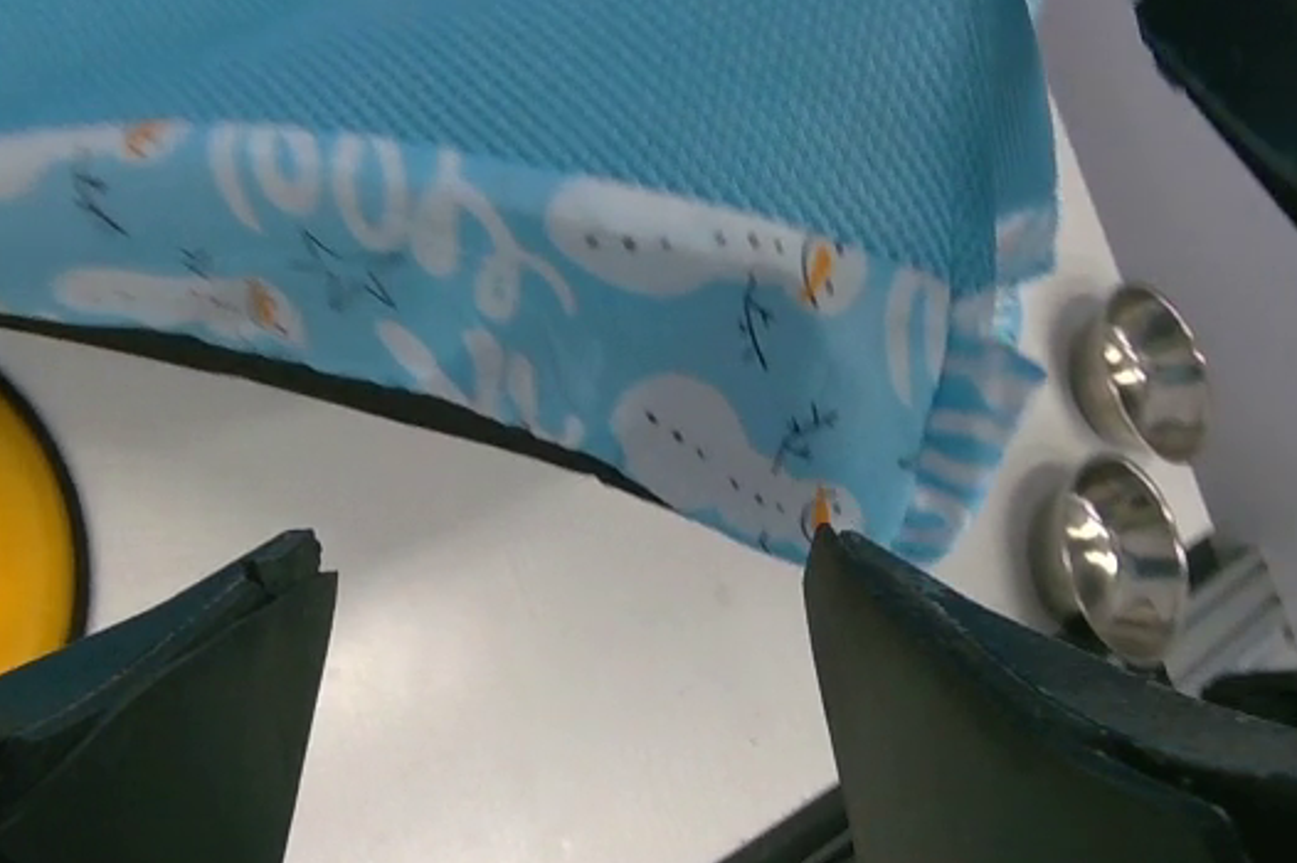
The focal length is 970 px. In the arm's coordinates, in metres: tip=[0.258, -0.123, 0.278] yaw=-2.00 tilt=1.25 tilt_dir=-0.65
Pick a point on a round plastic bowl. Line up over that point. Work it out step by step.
Round plastic bowl: pixel (16, 506)
Spot straight below the gripper: (199, 657)
Offset right in the image ≈ -0.069 m
Offset up in the image ≈ 0.044 m
Image right, in the arm's axes = (cos(yaw), sin(yaw)) = (cos(-2.00), sin(-2.00)) = (-0.416, -0.909)
Image up, in the arm's axes = (-sin(yaw), cos(yaw)) = (0.909, -0.416)
Move = offset right × image right + offset up × image up = -0.069 × (-0.416, -0.909) + 0.044 × (0.909, -0.416) = (0.069, 0.044) m
New position = tip + move = (0.258, -0.123) + (0.069, 0.044) = (0.327, -0.079) m
Distance to move = √(0.069² + 0.044²) = 0.082 m
Lined up before moving (within 0.02 m)? 0.082 ≥ 0.02, so no
